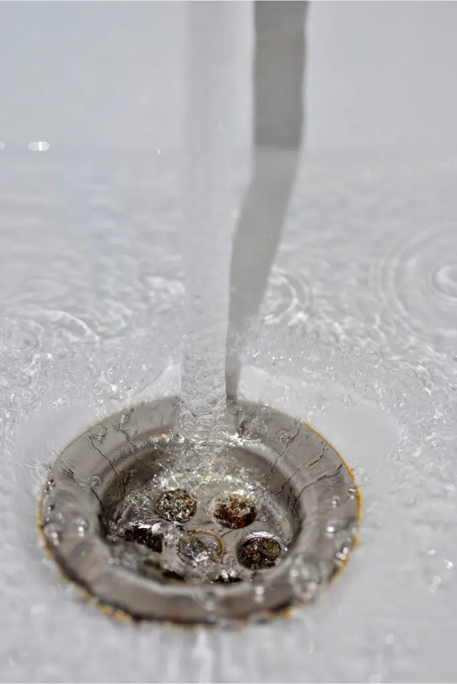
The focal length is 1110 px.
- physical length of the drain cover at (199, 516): 0.068 meters
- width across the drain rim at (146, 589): 0.059 meters
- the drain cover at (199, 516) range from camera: 0.242 meters
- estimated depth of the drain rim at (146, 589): 0.211 meters
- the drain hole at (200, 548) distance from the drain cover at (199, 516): 0.009 meters
